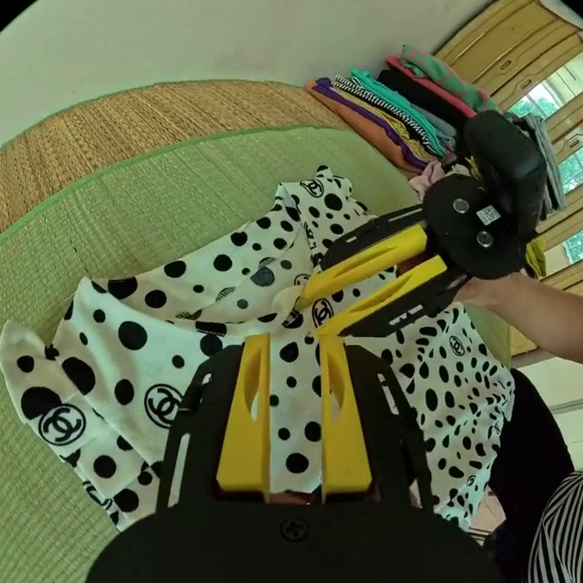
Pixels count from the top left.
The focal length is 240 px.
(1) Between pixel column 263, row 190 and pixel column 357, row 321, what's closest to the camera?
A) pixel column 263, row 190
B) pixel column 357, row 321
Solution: B) pixel column 357, row 321
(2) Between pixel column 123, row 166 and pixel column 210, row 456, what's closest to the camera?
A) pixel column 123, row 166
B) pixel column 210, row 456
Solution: B) pixel column 210, row 456
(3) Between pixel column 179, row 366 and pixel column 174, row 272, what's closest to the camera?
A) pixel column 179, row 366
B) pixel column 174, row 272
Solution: A) pixel column 179, row 366
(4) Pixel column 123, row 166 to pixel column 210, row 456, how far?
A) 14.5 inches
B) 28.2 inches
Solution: A) 14.5 inches
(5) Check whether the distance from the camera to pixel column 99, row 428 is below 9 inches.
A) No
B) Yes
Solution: B) Yes
